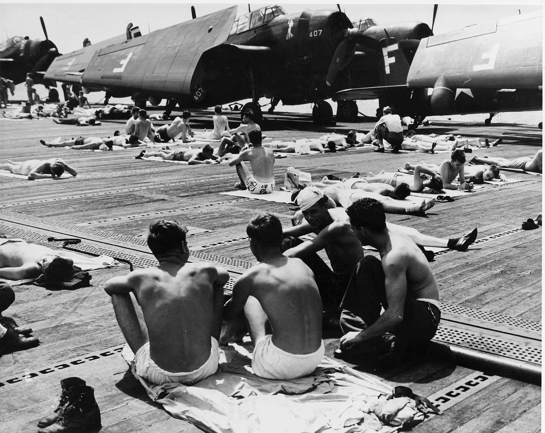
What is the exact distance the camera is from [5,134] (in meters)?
25.6

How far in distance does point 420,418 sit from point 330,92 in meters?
27.0

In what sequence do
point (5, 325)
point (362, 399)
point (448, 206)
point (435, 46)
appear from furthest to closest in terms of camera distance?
point (435, 46), point (448, 206), point (5, 325), point (362, 399)

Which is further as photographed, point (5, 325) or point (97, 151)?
point (97, 151)

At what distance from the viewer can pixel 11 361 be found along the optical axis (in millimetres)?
4492

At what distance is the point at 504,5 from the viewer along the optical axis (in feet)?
20.3

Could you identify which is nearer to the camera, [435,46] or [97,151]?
[97,151]

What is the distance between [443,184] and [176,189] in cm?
541

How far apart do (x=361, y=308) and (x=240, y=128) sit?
1496 cm

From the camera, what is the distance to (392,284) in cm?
415

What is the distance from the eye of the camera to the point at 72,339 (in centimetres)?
489

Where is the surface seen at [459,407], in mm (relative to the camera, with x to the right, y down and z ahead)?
(1164, 1186, 3742)

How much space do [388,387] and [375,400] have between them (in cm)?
26

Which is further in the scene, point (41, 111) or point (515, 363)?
point (41, 111)

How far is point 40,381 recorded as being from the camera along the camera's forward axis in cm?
414

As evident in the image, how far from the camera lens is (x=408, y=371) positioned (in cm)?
428

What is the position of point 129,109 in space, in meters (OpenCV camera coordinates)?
(-9.20, -6.89, 38.59)

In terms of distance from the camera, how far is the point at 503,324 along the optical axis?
5.12 meters

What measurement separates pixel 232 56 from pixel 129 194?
690 inches

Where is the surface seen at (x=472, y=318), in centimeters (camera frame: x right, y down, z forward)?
(176, 89, 529)

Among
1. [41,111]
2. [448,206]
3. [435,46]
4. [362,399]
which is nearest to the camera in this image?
[362,399]

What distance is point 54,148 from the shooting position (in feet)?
65.9

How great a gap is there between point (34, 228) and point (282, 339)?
6.15m
